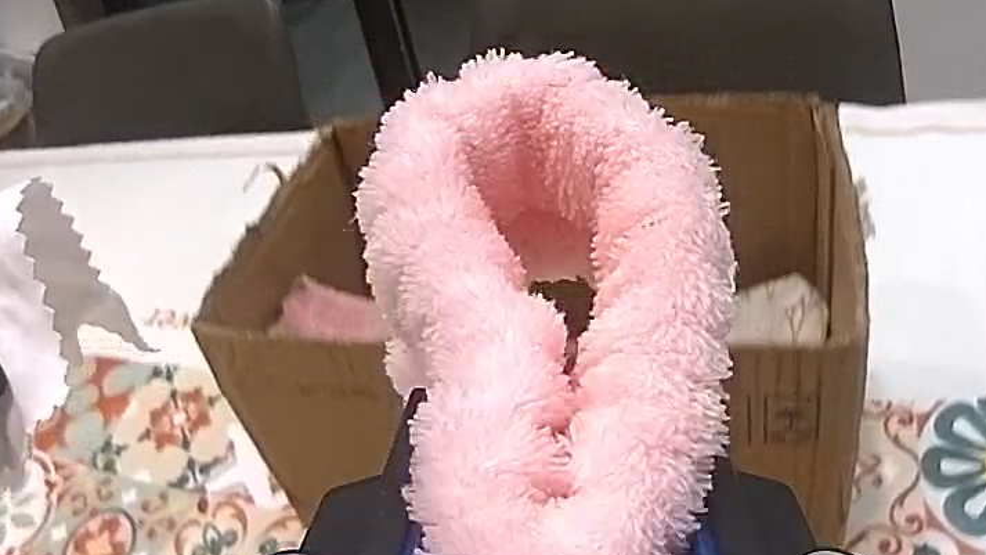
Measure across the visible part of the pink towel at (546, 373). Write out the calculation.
Physical span ≈ 3.6 cm
Endpoints: (428, 395), (727, 340)
Apparent span = √((727 − 428)² + (395 − 340)²) = 304 px
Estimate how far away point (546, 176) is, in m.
0.12
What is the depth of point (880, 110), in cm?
61.3
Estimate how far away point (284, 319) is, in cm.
34.1
